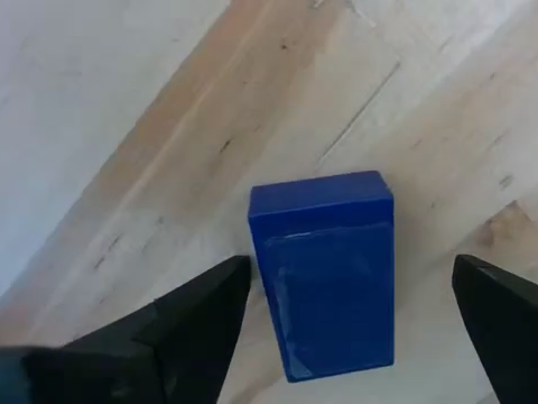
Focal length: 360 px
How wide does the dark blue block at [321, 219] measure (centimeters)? about 3.4 cm
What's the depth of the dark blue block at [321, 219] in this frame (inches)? about 3.4 in
